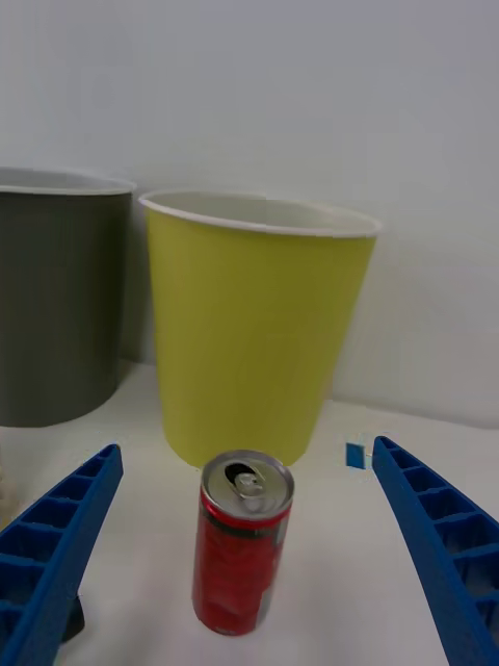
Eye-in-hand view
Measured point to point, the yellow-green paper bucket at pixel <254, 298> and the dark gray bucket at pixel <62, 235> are 17 centimeters apart.
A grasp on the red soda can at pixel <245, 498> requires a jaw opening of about 5 centimeters.
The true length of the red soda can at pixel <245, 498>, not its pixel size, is 11 centimeters.
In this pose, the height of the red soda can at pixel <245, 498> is 10 centimeters.
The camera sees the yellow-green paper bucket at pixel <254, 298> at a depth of 29 centimeters.
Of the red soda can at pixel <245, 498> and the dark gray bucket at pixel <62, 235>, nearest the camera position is the red soda can.
